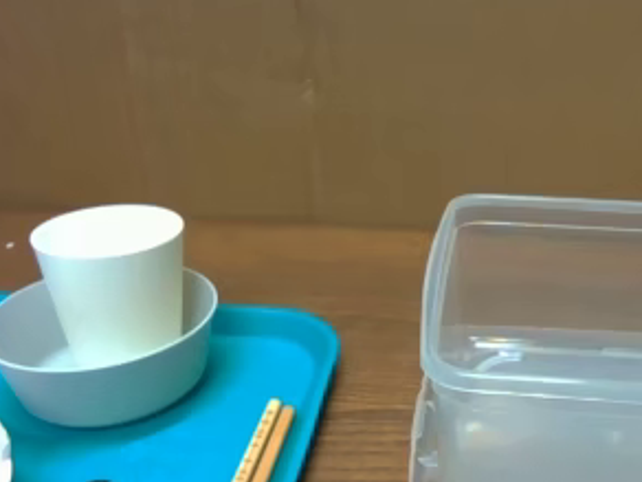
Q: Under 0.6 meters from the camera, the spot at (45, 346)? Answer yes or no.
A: Yes.
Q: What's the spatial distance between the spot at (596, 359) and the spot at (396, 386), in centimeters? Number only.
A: 12.7
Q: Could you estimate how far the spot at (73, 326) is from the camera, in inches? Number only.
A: 16.5
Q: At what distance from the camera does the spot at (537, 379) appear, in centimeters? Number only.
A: 25.2
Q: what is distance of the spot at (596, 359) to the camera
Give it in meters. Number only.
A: 0.423
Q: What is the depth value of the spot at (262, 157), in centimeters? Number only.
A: 64.9
